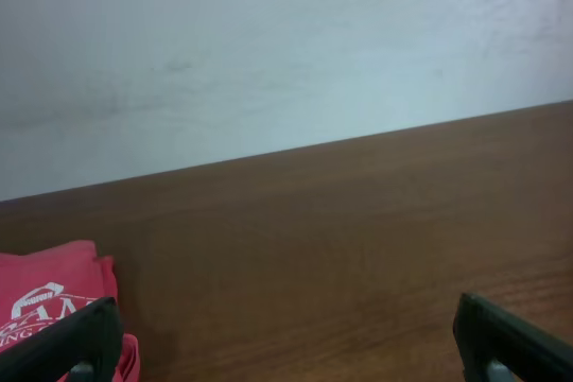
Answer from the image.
tool tip to the red garment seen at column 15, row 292 along axis: 15.8cm
the red garment L/R of the jaws: Left
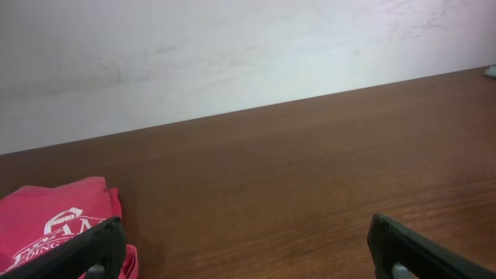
tool tip to the red garment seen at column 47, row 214 along axis: 15.8cm
the red garment L/R of the jaws: Left
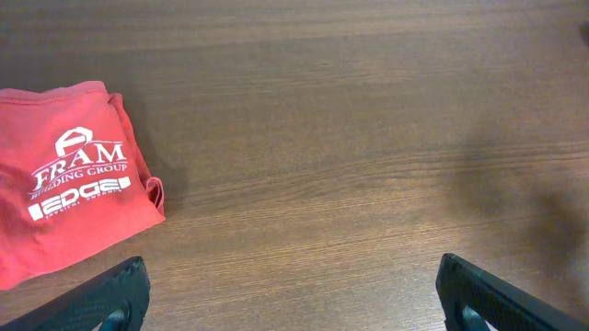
tool tip to the red garment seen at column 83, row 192 along axis: 18.1cm
the red garment L/R of the jaws: Left
